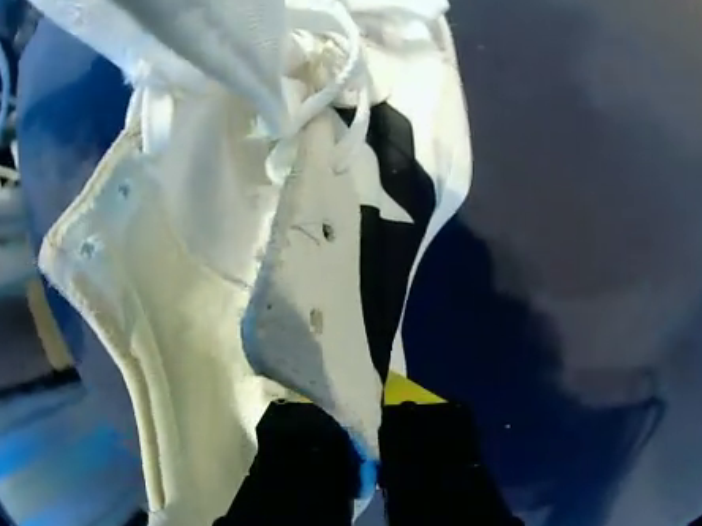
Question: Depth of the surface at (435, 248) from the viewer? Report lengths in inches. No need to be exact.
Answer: That's 8in.

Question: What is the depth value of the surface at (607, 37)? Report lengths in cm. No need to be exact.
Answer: I'd say 17cm.

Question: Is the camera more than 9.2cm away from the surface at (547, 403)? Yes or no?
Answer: Yes.

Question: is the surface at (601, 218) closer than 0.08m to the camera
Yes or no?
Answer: No.

